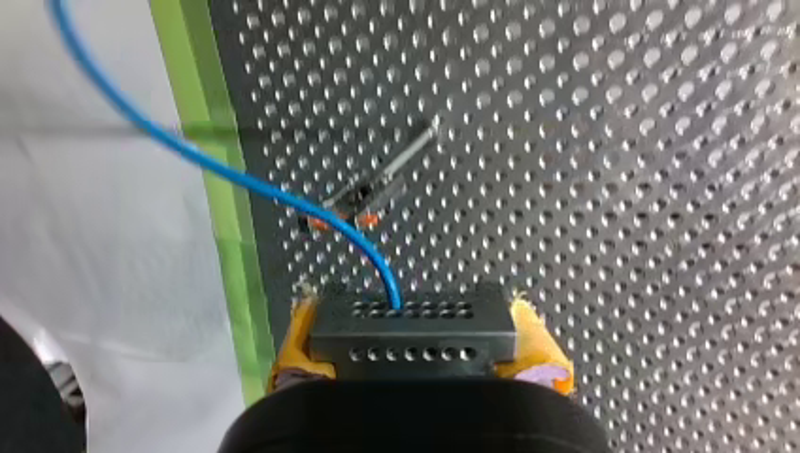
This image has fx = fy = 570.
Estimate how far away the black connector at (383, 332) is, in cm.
11.3
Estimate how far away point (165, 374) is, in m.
0.607
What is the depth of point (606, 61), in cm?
34.1
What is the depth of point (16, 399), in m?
0.648
